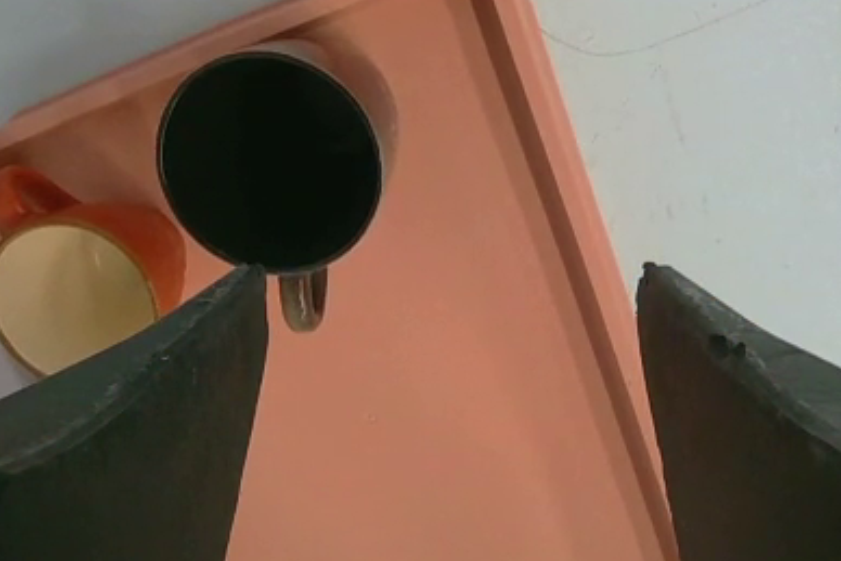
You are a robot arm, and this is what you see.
from the fingertips, is the orange mug at (81, 274) under 400 millimeters away
A) Yes
B) No
Answer:
A) Yes
The orange tray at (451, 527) — how far ahead of the fingertips along the approach axis?
A) 27 millimeters
B) 39 millimeters
Answer:
B) 39 millimeters
